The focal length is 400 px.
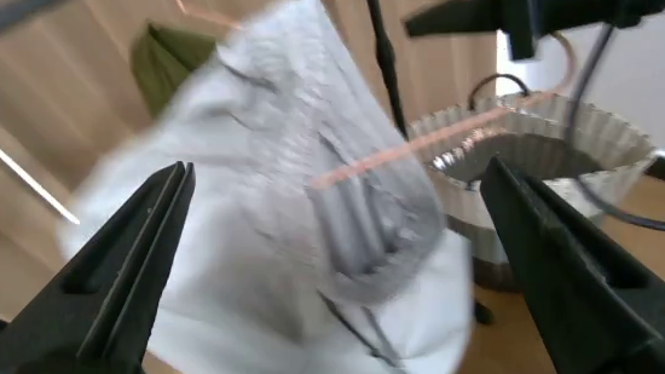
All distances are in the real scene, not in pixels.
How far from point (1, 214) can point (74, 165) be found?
0.16m

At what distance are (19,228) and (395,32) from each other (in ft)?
3.22

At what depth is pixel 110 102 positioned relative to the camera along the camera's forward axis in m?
0.73

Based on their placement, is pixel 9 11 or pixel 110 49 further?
pixel 110 49

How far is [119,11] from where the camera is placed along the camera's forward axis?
670 mm

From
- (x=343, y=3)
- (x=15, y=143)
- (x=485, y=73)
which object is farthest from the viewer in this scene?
(x=485, y=73)

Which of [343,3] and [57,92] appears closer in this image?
[57,92]

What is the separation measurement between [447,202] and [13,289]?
0.97 metres

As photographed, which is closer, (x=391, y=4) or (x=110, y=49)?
(x=110, y=49)

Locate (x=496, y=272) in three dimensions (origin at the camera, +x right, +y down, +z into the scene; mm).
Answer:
(422, 223, 1033)

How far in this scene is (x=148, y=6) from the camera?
27.15 inches

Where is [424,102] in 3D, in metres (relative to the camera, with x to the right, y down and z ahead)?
(0.288, -0.266, 1.252)

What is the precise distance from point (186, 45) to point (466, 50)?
38.74 inches

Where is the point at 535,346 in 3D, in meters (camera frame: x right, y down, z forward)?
(0.503, 0.398, 0.993)

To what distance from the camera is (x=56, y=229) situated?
771 mm

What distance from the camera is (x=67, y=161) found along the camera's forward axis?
73.0cm

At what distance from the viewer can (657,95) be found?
1196 millimetres

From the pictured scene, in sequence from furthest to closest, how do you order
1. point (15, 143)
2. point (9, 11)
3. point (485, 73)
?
point (485, 73) > point (15, 143) > point (9, 11)

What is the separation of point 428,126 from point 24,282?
3.372ft

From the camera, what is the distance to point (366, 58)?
1039 mm

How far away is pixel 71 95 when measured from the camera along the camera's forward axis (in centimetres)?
68.6

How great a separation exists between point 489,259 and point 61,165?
99.6 centimetres

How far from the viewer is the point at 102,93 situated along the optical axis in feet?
2.35
